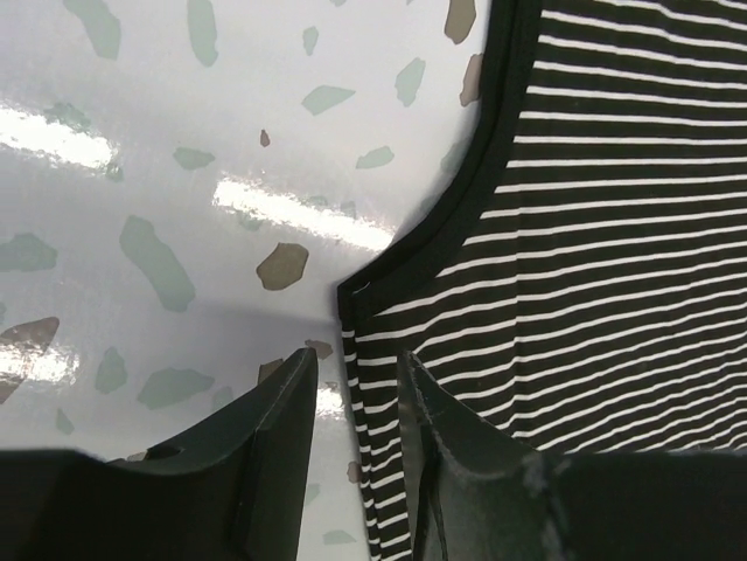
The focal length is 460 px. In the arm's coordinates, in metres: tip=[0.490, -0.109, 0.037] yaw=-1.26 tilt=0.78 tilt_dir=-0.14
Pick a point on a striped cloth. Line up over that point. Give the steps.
Striped cloth: pixel (572, 298)
Spot straight below the gripper: (334, 341)
Gap right in the image ≈ 0.116 m
Gap up in the image ≈ 0.008 m
Image right, in the arm's axes = (cos(yaw), sin(yaw)) = (cos(-1.26), sin(-1.26)) = (0.306, -0.952)
Image up, in the arm's axes = (-sin(yaw), cos(yaw)) = (0.952, 0.306)
Move = gap right × image right + gap up × image up = 0.116 × (0.306, -0.952) + 0.008 × (0.952, 0.306) = (0.043, -0.108) m
New position = tip + move = (0.490, -0.109) + (0.043, -0.108) = (0.533, -0.217) m
Distance to move = √(0.043² + (-0.108)²) = 0.116 m
Lined up already (within 0.02 m)? 0.116 ≥ 0.02, so no
